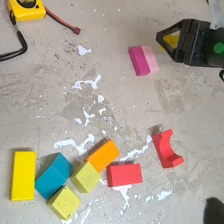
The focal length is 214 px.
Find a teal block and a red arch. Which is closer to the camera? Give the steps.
Teal block: at (53, 176), depth: about 29.4 cm
Red arch: at (167, 148), depth: about 41.7 cm
Depths: 29.4 < 41.7
Closer to the camera: teal block
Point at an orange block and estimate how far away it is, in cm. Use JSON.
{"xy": [103, 155], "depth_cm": 34.7}
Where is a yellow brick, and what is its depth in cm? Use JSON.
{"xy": [23, 176], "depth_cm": 28.5}
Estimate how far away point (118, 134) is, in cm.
39.2
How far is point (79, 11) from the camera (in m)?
0.459
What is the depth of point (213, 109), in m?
0.543
